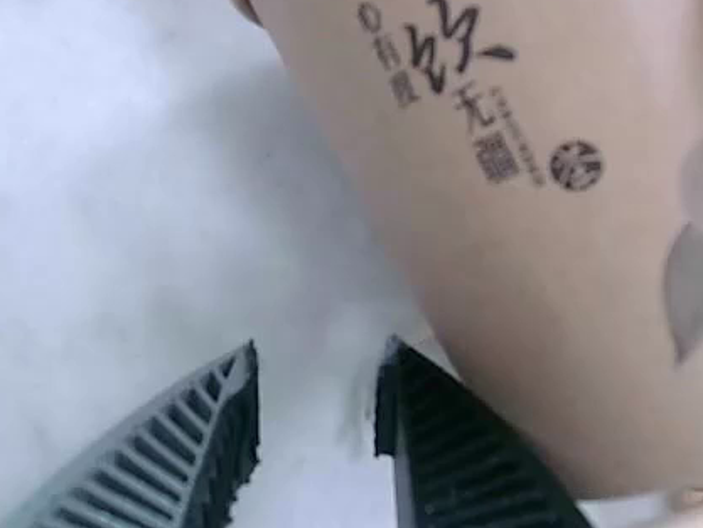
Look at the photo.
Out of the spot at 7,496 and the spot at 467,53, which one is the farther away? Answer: the spot at 7,496
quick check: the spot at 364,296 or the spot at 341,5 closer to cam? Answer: the spot at 341,5
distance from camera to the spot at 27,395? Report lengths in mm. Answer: about 133 mm
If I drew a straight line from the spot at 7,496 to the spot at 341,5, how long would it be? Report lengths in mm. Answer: about 101 mm
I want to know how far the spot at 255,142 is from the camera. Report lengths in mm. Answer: about 140 mm
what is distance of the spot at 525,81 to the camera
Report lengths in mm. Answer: about 87 mm
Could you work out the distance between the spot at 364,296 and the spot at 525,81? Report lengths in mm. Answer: about 66 mm
